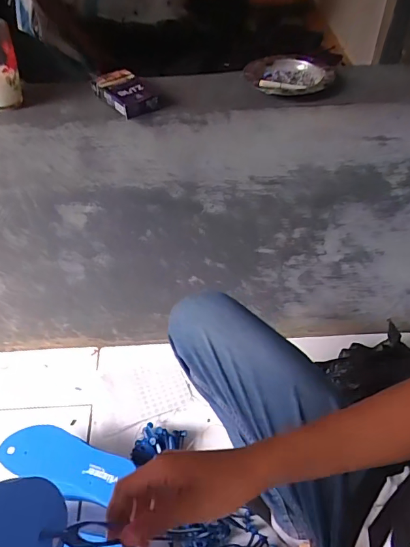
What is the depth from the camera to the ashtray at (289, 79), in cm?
57.5
